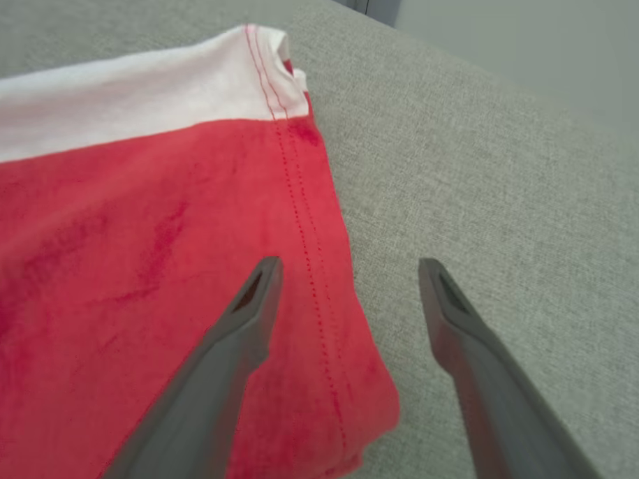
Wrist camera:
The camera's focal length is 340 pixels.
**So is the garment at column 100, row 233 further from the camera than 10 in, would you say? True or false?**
false

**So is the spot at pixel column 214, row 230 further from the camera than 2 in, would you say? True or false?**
true

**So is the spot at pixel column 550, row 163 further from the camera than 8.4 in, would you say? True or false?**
false

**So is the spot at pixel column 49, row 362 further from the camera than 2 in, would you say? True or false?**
true

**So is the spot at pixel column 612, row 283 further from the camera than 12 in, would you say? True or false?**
false

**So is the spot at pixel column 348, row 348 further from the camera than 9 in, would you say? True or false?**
false

